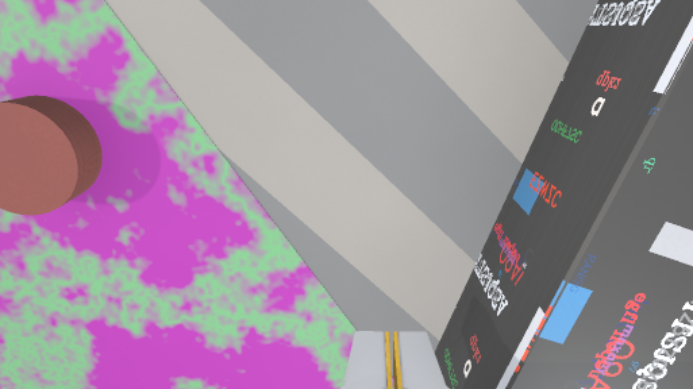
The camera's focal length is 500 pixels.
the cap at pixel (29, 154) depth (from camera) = 13 cm
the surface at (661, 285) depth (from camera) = 10 cm
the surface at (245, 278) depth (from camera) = 16 cm
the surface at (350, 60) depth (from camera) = 14 cm
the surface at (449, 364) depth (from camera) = 15 cm
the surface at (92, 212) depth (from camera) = 15 cm
